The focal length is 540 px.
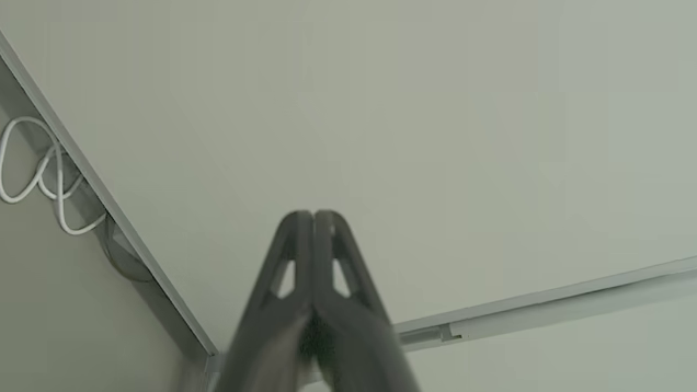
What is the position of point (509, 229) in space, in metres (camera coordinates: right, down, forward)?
(0.241, 0.050, 0.816)

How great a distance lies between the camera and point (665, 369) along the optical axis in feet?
3.13

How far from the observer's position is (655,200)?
785 millimetres

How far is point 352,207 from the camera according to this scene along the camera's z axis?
79.3 cm

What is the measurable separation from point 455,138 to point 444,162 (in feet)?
0.13

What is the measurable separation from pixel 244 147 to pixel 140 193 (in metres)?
0.18

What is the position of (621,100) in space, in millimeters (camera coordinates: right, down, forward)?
(354, -124, 702)

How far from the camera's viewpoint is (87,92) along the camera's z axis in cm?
69.8

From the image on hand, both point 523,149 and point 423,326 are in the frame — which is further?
point 423,326

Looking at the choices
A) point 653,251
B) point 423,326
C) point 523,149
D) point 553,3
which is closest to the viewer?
point 553,3

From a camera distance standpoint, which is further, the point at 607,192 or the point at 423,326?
the point at 423,326

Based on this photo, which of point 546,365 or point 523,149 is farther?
point 546,365

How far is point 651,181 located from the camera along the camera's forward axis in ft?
2.52

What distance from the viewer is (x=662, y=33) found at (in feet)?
2.15

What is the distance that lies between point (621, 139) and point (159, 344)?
80.8 cm

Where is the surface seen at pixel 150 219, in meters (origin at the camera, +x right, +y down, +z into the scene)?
(-0.303, 0.036, 0.811)

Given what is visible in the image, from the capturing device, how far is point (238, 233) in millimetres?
824

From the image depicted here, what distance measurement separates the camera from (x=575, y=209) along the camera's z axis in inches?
31.26

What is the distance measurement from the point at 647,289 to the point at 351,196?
0.51 m

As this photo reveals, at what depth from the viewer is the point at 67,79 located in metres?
0.69

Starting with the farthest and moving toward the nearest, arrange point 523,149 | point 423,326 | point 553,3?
point 423,326 → point 523,149 → point 553,3

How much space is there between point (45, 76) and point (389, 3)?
0.46 meters

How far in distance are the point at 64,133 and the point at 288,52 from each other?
34.2 centimetres
